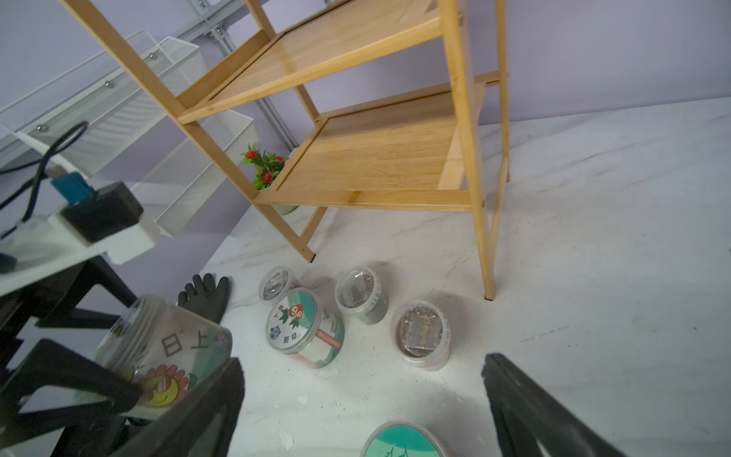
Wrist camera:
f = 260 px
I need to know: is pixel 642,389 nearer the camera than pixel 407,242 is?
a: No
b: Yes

b

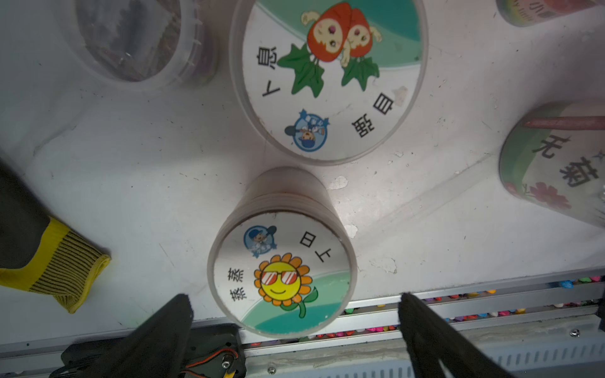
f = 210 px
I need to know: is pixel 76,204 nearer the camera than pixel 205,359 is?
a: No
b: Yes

b

